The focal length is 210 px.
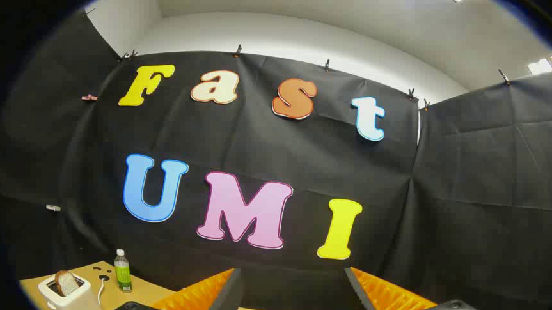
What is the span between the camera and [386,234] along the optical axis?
0.803m

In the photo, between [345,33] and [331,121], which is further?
[345,33]

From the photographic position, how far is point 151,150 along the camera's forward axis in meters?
0.853

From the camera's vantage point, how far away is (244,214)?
78.7cm

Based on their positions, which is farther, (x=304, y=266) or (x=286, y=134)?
(x=286, y=134)

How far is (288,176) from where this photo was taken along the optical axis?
0.855 meters

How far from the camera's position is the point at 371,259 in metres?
0.760

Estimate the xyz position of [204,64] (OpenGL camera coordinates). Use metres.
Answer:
(-0.408, 0.597, -1.031)

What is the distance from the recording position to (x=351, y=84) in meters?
1.037

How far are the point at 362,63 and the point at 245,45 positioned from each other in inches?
30.58

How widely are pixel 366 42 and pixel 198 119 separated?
1.392 m

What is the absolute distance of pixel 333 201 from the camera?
0.834 metres

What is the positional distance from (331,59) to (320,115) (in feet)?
1.815

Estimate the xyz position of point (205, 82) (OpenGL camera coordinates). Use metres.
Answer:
(-0.367, 0.442, -0.989)

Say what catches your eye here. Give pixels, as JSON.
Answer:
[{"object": "green-labelled bottle", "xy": [123, 271]}, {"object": "white toaster", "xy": [73, 300]}]

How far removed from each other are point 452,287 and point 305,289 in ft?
2.034

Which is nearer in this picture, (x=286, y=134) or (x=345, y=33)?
(x=286, y=134)

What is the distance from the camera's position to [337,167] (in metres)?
0.885
